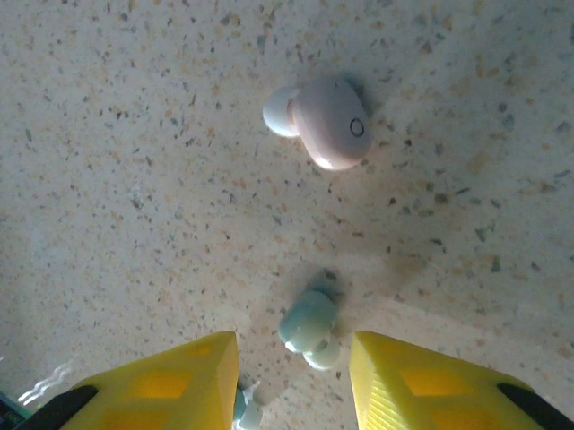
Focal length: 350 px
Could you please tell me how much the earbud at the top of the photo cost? I'm sorry, but the photo doesn't show what that earbud cost.
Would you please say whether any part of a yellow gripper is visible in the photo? Yes, two yellow gripper fingers are visible at the bottom of the photo.
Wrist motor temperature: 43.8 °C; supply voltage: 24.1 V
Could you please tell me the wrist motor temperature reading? 43.8 °C
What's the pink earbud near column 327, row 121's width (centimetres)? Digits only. 1.6
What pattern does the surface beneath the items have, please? Small scattered speckles, like terrazzo.
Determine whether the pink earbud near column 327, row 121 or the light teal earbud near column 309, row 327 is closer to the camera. pink earbud
